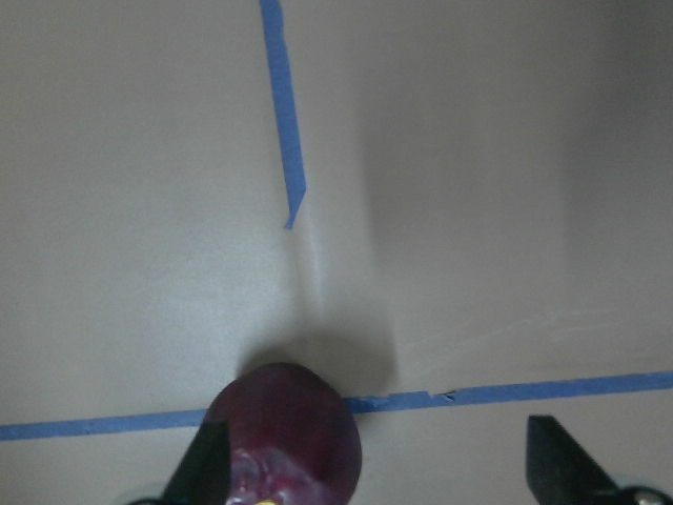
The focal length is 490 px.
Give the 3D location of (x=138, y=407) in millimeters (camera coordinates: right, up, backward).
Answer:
(-111, -86, -270)

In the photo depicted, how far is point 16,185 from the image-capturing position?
247 mm

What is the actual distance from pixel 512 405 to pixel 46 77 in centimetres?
28.4

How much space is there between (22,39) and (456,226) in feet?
0.74

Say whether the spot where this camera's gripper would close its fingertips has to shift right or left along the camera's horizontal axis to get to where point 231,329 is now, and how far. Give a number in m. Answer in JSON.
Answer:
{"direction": "left", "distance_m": 0.068}

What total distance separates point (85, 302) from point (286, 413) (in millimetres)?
127

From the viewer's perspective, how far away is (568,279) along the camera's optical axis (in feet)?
0.78

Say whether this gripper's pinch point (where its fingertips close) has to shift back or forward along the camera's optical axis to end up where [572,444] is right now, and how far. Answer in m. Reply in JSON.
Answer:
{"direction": "back", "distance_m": 0.035}

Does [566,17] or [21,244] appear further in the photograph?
[21,244]

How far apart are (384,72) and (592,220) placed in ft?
0.39

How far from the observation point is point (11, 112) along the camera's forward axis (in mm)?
239

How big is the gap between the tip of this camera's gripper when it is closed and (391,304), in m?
0.09

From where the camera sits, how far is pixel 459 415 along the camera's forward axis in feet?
0.85

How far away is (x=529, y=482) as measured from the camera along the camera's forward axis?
0.14 meters

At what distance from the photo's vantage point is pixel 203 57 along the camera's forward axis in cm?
22.7

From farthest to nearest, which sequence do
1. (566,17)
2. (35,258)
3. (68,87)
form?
(35,258), (68,87), (566,17)

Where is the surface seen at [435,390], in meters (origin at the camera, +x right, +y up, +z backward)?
(0.051, -0.072, -0.256)

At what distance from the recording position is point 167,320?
25.7cm

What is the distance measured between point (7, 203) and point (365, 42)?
19.7 cm

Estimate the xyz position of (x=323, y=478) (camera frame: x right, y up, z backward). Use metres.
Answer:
(-0.007, -0.096, -0.207)

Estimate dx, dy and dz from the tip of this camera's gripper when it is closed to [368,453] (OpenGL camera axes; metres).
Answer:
(0.005, -0.052, -0.107)

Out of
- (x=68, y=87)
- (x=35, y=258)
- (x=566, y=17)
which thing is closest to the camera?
(x=566, y=17)

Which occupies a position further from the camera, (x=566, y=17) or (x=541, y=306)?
(x=541, y=306)

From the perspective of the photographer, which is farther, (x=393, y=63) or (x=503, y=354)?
(x=503, y=354)

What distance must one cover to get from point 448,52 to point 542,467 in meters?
0.17

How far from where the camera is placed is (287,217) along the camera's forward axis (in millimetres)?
241

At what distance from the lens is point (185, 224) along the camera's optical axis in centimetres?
24.5
